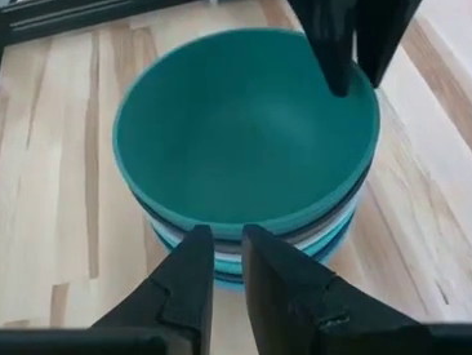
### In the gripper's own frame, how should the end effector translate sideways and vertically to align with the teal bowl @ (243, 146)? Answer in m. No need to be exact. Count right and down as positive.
+0.03, +0.03

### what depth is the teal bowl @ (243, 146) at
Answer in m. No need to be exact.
0.28

